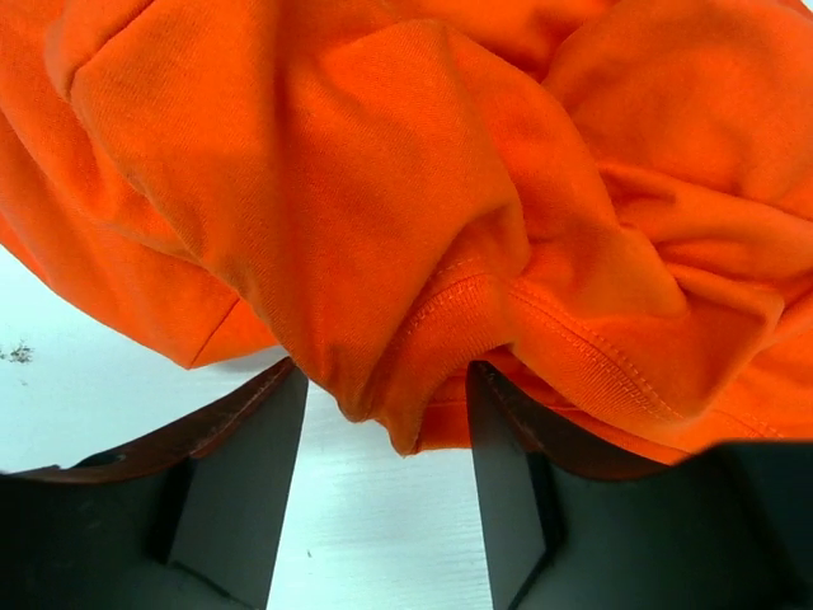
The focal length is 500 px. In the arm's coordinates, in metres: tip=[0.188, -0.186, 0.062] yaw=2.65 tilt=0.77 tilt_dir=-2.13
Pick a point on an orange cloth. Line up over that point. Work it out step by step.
Orange cloth: pixel (402, 191)
Going straight down, the gripper lands at: (383, 369)
Offset right in the image ≈ 0.003 m
Offset up in the image ≈ 0.048 m
Image right, in the arm's axes = (cos(yaw), sin(yaw)) = (cos(2.65), sin(2.65)) = (-0.882, 0.472)
Image up, in the arm's axes = (-sin(yaw), cos(yaw)) = (-0.472, -0.882)
Move = offset right × image right + offset up × image up = 0.003 × (-0.882, 0.472) + 0.048 × (-0.472, -0.882) = (-0.025, -0.041) m
Target = tip + move = (0.188, -0.186) + (-0.025, -0.041) = (0.163, -0.227) m
Distance to move = √((-0.025)² + (-0.041)²) = 0.048 m
Lined up before the move (within 0.02 m)? 0.048 ≥ 0.02, so no
